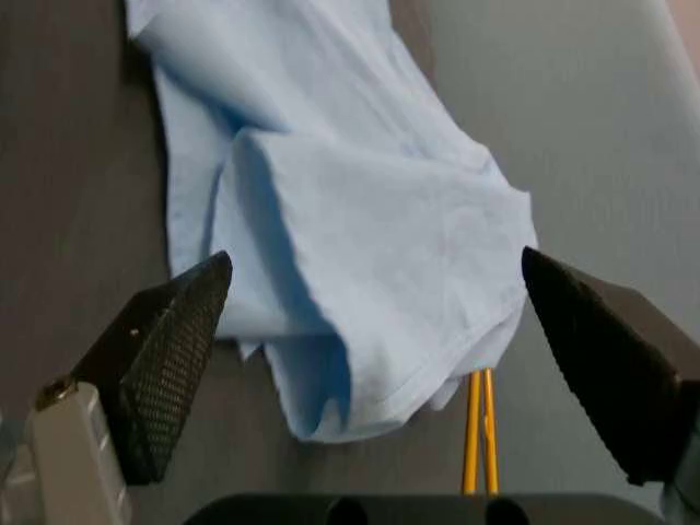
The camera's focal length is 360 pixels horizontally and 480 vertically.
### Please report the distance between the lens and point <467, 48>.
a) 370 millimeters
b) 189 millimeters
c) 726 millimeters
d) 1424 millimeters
c) 726 millimeters

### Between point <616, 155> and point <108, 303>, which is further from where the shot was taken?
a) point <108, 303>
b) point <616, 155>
b) point <616, 155>

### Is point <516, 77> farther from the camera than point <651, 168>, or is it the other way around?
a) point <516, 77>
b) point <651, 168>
a) point <516, 77>

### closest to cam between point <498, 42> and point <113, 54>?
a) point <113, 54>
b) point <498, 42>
a) point <113, 54>

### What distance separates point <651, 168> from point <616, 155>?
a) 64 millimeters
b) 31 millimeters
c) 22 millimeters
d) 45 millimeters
d) 45 millimeters

